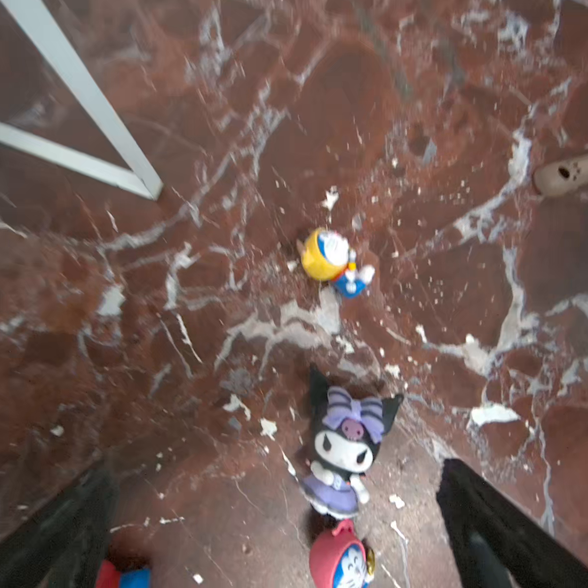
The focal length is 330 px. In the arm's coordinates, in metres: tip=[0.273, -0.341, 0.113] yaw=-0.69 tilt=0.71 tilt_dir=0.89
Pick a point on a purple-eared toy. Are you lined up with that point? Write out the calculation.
Purple-eared toy: at (353, 423)
Where the gripper would land, going straight down: (275, 426)
Gap right in the picture ≈ 0.040 m
Gap up in the picture ≈ 0.005 m
Picture right, in the arm's axes = (cos(yaw), sin(yaw)) = (cos(-0.69), sin(-0.69)) = (0.771, -0.637)
Picture up, in the arm's axes = (-sin(yaw), cos(yaw)) = (0.637, 0.771)
Move = gap right × picture right + gap up × picture up = 0.040 × (0.771, -0.637) + 0.005 × (0.637, 0.771) = (0.034, -0.022) m
New position = tip + move = (0.273, -0.341) + (0.034, -0.022) = (0.307, -0.363) m
Distance to move = √(0.034² + (-0.022)²) = 0.040 m
Lined up (within 0.02 m)? 0.040 ≥ 0.02, so no
